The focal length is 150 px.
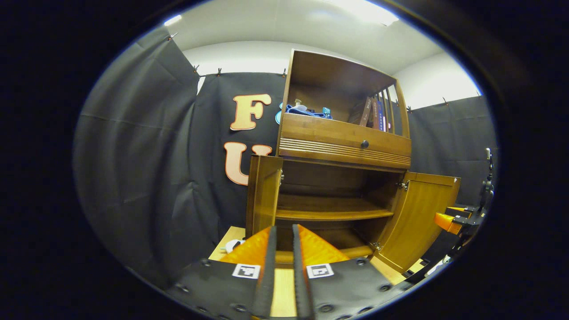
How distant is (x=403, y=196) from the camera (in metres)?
0.44

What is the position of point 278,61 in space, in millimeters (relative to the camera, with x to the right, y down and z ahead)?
(-49, -1053, 997)

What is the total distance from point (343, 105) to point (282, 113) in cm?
62.4

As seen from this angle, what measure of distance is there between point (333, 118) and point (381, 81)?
17.30 inches

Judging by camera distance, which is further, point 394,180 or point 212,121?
point 212,121

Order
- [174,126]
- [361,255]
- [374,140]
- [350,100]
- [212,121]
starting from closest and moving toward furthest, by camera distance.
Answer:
1. [374,140]
2. [361,255]
3. [174,126]
4. [350,100]
5. [212,121]

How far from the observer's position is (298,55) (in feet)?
1.69

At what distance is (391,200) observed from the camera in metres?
0.52

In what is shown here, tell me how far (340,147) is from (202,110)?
3.366 feet

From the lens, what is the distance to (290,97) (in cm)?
82.1

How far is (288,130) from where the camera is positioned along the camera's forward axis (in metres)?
0.45

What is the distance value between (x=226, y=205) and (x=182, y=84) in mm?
1087

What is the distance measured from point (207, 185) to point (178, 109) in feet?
2.22

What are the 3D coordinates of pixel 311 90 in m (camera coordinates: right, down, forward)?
(0.187, -0.549, 0.825)

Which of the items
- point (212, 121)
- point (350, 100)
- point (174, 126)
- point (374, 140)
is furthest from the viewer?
point (212, 121)

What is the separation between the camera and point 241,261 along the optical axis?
0.217ft

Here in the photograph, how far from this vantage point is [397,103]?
3.145ft

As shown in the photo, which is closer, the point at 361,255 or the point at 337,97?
the point at 361,255

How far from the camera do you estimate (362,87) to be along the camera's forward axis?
2.295 ft

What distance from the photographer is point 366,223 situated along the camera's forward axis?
703 millimetres

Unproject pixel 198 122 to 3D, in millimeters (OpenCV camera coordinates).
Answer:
(-644, -342, 897)

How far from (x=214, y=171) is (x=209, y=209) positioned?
0.35 meters

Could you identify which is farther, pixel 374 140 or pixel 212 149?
pixel 212 149
